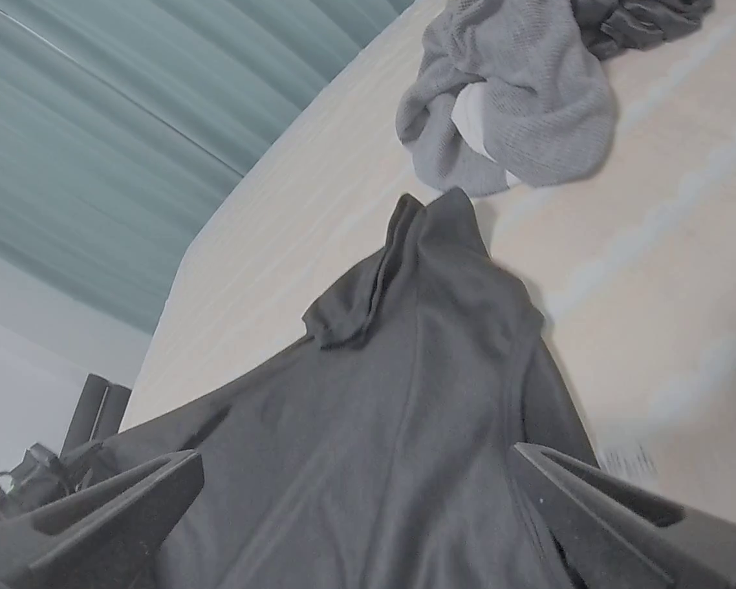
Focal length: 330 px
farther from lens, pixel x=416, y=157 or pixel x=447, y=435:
pixel x=416, y=157
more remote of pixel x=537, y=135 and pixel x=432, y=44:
pixel x=432, y=44
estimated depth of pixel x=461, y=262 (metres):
0.217
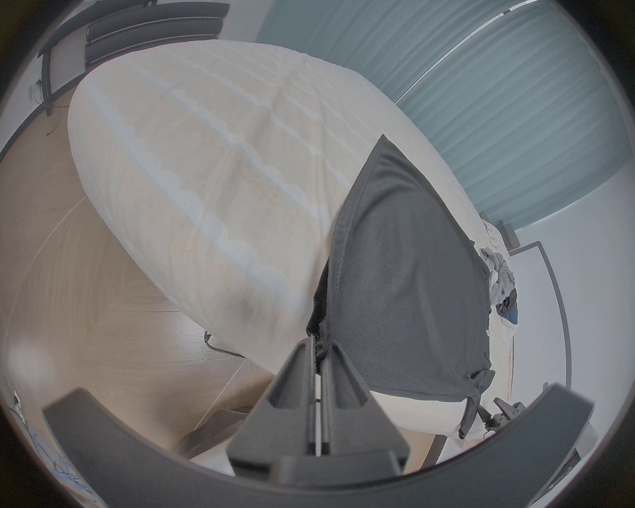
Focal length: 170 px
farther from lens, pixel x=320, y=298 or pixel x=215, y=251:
pixel x=320, y=298
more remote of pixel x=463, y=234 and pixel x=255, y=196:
pixel x=463, y=234
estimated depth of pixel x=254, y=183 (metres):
0.134
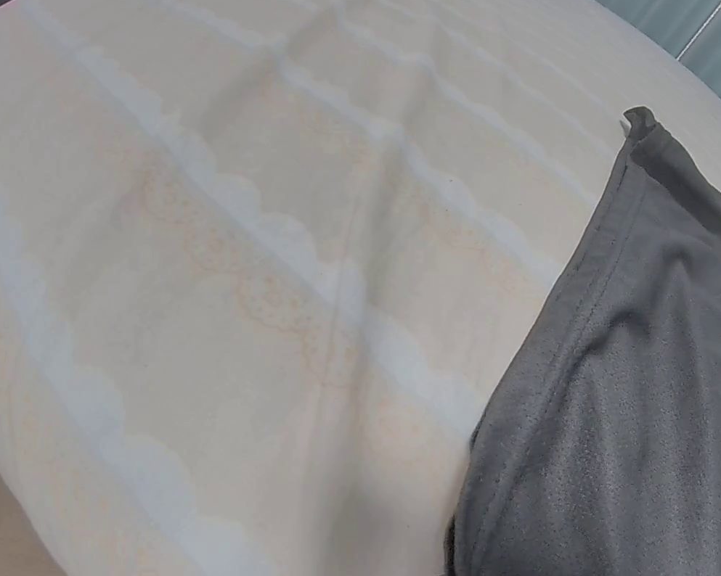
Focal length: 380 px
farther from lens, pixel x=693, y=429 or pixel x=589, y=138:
pixel x=589, y=138
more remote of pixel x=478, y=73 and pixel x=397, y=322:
pixel x=478, y=73
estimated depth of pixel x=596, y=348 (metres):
0.118
